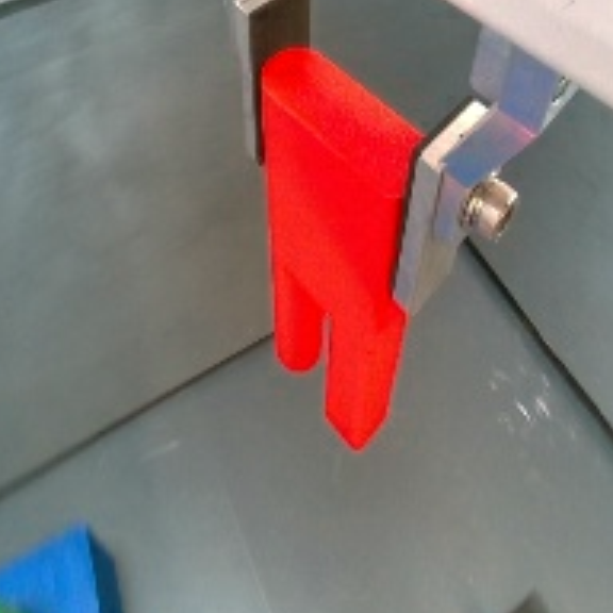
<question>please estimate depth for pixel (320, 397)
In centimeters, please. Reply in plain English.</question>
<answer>In this image, the depth of pixel (320, 397) is roughly 36.9 cm.</answer>
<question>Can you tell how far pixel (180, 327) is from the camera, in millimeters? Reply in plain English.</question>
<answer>The z-distance from the camera to pixel (180, 327) is 359 mm.</answer>
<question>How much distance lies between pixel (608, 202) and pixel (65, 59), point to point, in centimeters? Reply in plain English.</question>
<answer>The estimated distance from pixel (65, 59) to pixel (608, 202) is 38.2 cm.</answer>
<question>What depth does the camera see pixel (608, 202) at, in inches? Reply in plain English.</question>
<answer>The z-distance from the camera to pixel (608, 202) is 14.2 in.</answer>
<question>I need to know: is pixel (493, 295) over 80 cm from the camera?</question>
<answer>no</answer>
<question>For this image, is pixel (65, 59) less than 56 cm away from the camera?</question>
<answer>yes</answer>
